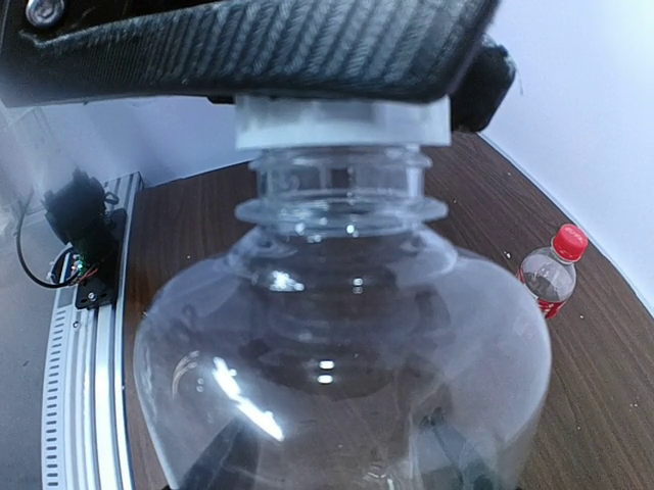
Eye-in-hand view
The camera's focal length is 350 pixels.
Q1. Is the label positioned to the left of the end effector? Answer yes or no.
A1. no

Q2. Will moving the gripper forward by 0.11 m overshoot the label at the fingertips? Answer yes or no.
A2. no

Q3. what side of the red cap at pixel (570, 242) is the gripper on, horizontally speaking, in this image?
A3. left

